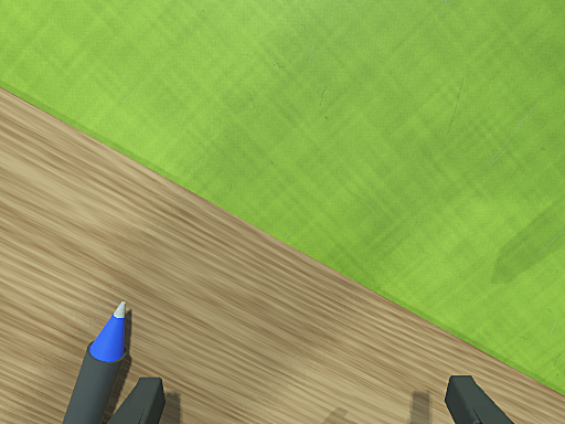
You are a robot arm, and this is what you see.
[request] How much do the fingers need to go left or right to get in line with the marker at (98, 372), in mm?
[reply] 85 mm left
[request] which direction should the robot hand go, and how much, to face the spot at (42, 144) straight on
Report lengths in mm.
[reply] 105 mm left; 86 mm up
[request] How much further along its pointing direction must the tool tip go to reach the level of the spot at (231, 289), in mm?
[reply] 33 mm
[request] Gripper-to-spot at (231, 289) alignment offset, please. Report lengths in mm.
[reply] 31 mm left; 23 mm up
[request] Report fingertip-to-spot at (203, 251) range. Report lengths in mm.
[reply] 69 mm
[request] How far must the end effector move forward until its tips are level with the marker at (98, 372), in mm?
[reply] 13 mm
